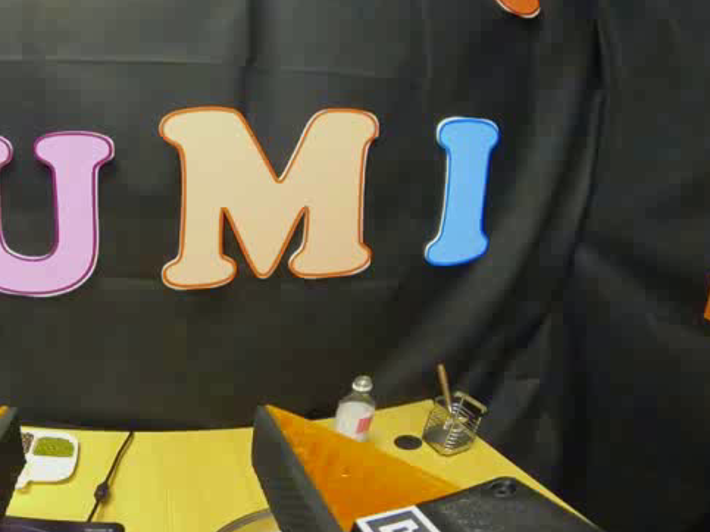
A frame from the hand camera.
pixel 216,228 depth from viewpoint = 675 mm
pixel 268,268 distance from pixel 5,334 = 455 mm
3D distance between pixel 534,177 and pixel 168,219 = 667 mm
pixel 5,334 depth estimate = 604 mm
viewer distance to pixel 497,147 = 812 mm
